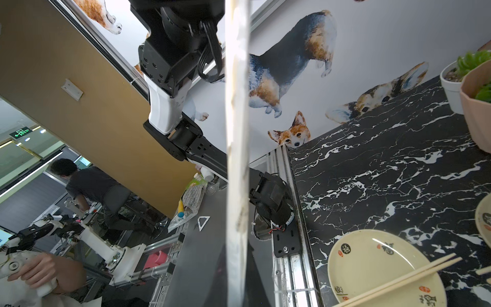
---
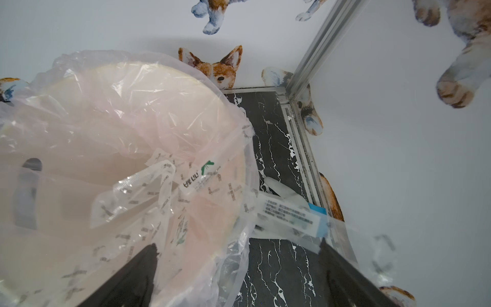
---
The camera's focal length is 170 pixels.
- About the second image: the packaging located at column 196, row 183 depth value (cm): 15.4
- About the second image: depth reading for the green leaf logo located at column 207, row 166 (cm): 15.5
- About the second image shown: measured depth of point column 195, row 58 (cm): 39.4
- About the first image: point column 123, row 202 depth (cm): 229.2
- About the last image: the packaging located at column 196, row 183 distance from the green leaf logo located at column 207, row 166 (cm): 1.7
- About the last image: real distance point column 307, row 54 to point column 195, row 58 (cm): 27.9
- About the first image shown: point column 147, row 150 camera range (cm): 96.1
